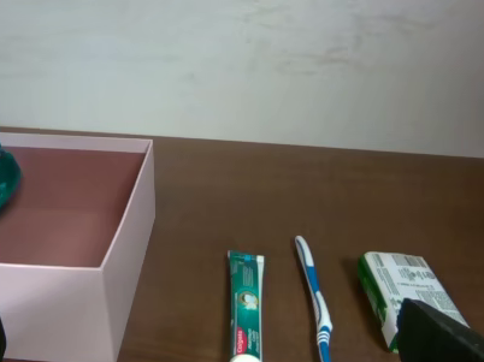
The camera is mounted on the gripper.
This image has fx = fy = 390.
Question: With the camera's rightward direction counted as positive, is the sideways correction the gripper needs to line up with the toothpaste tube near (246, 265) negative or positive?
Answer: positive

Question: Is the gripper's horizontal pixel coordinate smaller or larger than the toothpaste tube's, when x is measured from the right edge of the camera image?
Answer: larger

